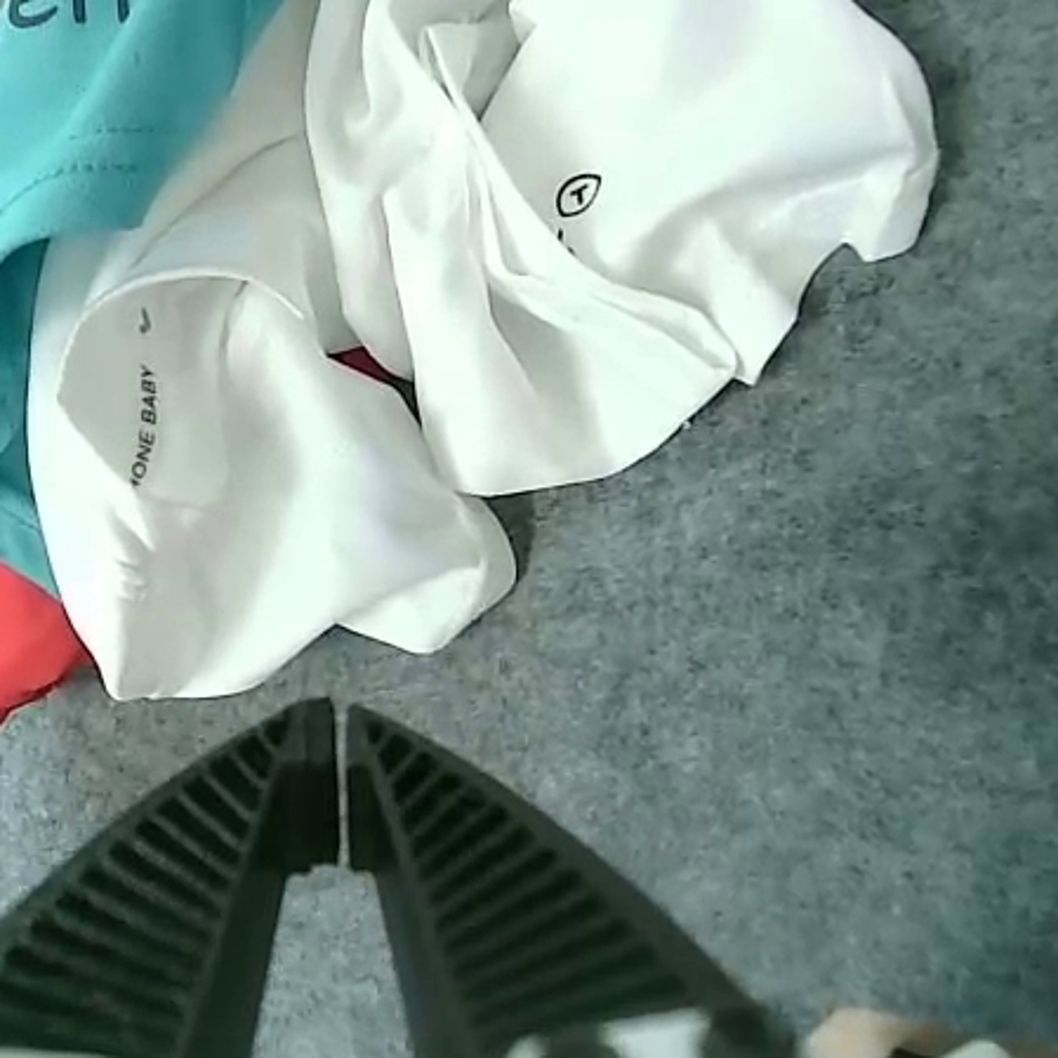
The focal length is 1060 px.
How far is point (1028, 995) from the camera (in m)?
0.200
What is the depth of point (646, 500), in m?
0.245
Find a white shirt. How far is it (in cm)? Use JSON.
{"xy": [635, 194], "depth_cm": 22.0}
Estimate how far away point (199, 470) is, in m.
0.216
